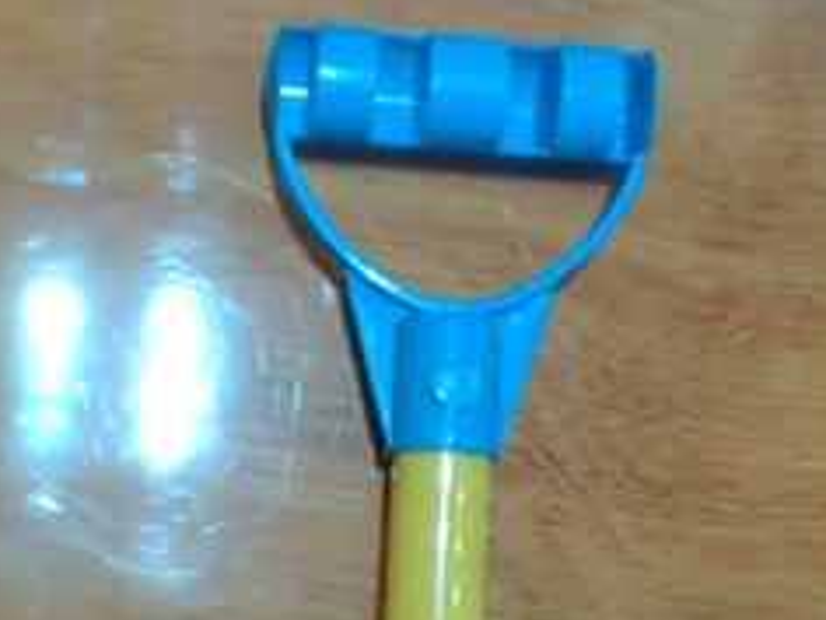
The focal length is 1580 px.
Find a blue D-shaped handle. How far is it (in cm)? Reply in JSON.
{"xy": [397, 96], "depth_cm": 31.4}
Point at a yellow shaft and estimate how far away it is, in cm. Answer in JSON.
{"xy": [435, 544], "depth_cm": 30.5}
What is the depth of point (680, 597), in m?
0.327
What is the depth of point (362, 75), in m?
0.309
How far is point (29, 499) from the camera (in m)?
0.319
